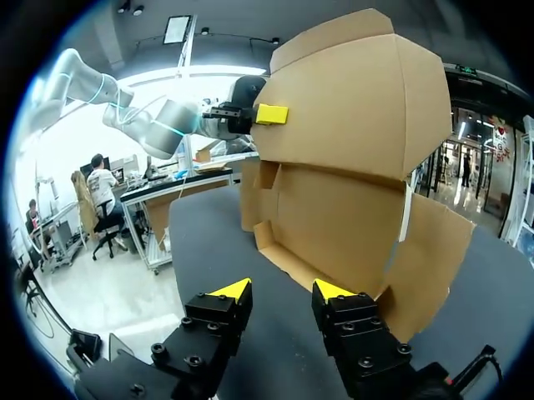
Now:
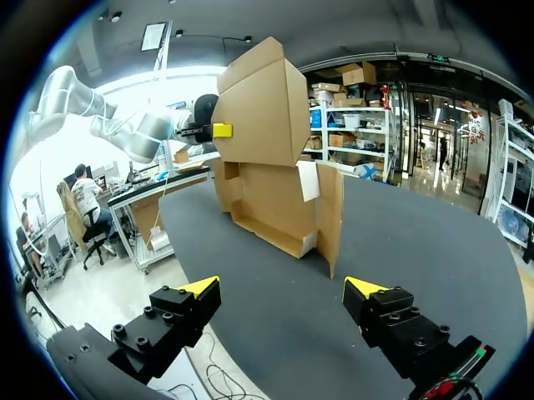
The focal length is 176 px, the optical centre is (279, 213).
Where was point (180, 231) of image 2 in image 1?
[189, 253]
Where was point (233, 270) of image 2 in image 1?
[261, 335]
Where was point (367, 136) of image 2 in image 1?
hidden
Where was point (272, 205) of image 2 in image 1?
[320, 237]
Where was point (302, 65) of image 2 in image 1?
hidden
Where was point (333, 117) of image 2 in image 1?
hidden
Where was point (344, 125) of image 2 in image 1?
hidden
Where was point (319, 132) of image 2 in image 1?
hidden
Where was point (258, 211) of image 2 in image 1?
[296, 239]
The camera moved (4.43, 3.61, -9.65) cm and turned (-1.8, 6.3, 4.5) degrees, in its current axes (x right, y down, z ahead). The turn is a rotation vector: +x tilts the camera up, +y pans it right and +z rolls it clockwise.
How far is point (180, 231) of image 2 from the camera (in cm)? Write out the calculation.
Same point in image 1: (189, 253)
Lens distortion: too large to triangulate
Depth ≈ 36.3 cm
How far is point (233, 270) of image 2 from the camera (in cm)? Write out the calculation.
Same point in image 1: (261, 335)
Lens distortion: too large to triangulate
Depth ≈ 24.5 cm
